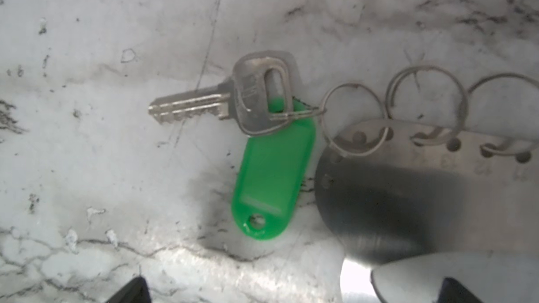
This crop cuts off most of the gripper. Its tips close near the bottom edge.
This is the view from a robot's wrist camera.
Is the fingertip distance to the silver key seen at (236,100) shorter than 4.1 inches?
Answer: yep
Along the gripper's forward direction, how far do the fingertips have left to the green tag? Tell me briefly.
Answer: About 1.0 inches, forward only.
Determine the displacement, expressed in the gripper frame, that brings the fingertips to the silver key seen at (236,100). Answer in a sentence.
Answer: It's 0.8 inches to the left, 1.9 inches up and 1.4 inches forward.
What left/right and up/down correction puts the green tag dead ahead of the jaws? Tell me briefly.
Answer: Just 0.2 inches to the left and 1.2 inches up.
